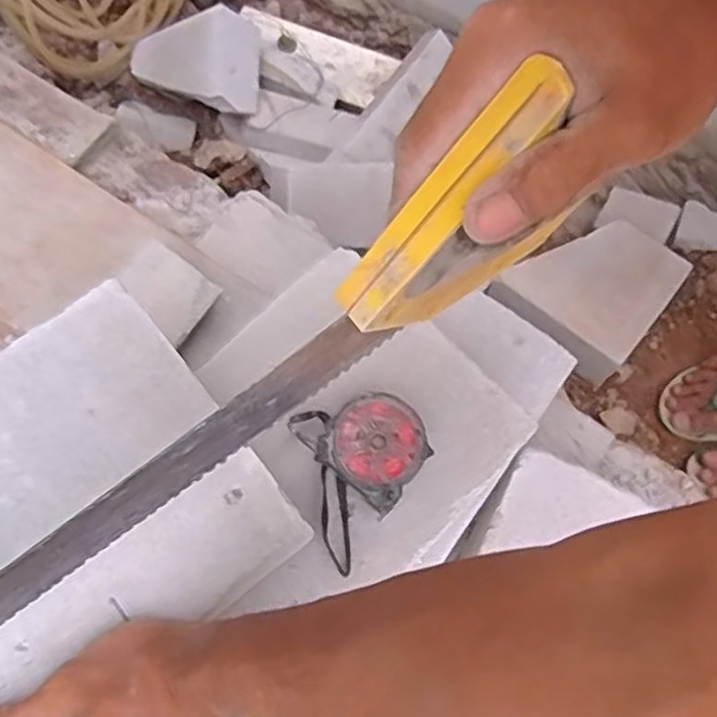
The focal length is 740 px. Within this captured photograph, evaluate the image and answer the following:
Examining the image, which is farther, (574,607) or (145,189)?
(145,189)

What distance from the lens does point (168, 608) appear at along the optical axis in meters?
0.399

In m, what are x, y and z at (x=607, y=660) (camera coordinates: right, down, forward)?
(0.063, 0.076, 0.185)

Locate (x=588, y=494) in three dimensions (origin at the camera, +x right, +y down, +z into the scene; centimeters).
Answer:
(18.9, 11.2, 60.9)

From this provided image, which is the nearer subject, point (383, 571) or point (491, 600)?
point (491, 600)

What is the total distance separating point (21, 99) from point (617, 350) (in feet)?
2.323

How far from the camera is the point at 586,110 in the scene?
25.7 centimetres

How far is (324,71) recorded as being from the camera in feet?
3.423

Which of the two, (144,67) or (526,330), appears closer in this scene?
(526,330)

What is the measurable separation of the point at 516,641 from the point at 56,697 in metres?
0.257

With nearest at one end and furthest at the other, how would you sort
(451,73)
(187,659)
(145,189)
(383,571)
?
1. (451,73)
2. (187,659)
3. (383,571)
4. (145,189)

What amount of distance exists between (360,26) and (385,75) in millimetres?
111

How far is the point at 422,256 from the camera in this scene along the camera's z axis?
28.2 centimetres

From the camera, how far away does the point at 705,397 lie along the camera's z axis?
915mm

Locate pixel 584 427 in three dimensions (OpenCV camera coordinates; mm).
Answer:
(217, 67, 711)

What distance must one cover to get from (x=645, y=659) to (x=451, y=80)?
0.195 m

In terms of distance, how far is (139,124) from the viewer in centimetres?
101.6

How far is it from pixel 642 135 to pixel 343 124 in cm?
80.0

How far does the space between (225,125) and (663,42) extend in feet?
2.725

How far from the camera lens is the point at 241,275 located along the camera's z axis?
0.714m

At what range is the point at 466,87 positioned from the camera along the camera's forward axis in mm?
262

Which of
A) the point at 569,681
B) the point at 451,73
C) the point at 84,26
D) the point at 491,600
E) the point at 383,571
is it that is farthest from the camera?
the point at 84,26

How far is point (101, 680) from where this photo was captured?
354 mm
